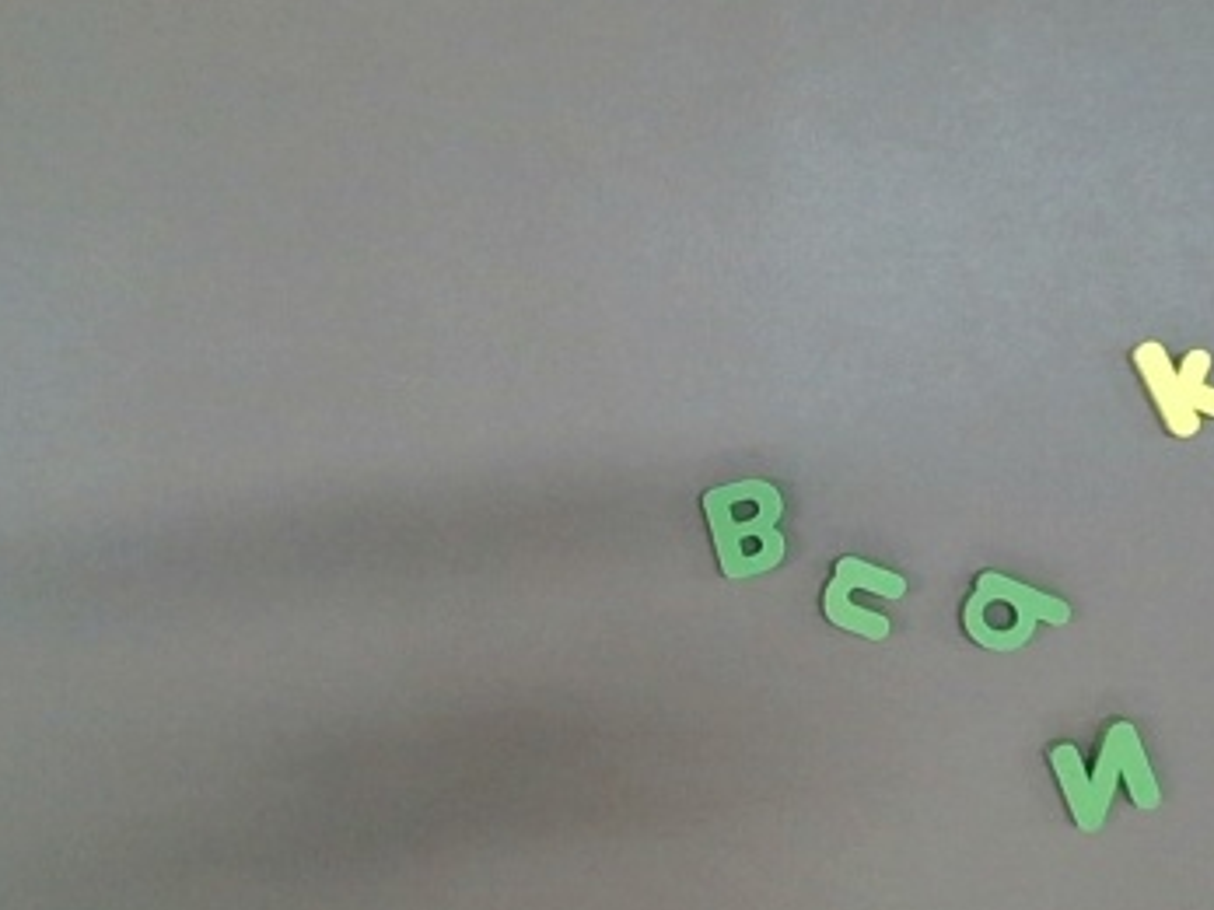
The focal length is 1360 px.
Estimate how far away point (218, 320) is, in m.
0.45
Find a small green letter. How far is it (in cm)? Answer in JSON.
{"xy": [750, 505], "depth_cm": 45.3}
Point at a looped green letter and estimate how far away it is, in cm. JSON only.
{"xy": [1030, 607], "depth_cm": 44.6}
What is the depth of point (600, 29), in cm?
43.8
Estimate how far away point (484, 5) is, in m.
0.44
